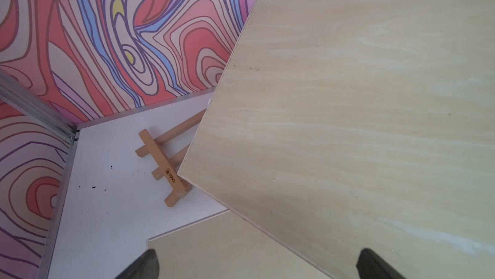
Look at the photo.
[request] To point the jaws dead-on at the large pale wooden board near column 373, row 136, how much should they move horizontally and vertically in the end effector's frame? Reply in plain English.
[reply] Aligning the claw with the large pale wooden board near column 373, row 136 in the gripper's frame takes 85 millimeters right and 26 millimeters up.
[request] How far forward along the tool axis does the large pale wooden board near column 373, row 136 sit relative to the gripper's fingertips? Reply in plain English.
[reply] The large pale wooden board near column 373, row 136 lies ahead of the gripper tips, along the gripper axis, by 74 millimeters.
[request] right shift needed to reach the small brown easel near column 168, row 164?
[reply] No
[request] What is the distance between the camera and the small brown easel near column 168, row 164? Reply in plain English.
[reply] The z-distance from the camera to the small brown easel near column 168, row 164 is 442 millimeters.
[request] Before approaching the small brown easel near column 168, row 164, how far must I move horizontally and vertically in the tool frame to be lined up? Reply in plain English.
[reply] In the tool frame, pointing the fingers straight at the small brown easel near column 168, row 164 calls for a shift of 192 millimeters left and 146 millimeters down.
